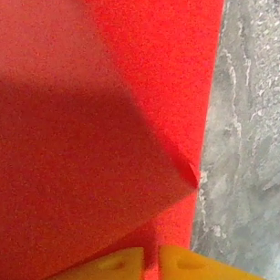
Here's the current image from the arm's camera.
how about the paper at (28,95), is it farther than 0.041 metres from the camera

yes

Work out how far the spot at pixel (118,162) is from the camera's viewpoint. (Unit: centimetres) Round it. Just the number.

7

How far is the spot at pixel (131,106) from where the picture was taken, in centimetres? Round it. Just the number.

7

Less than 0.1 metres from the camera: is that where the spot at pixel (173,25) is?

yes

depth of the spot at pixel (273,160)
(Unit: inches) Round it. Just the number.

6

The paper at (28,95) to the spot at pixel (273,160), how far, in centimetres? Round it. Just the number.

12

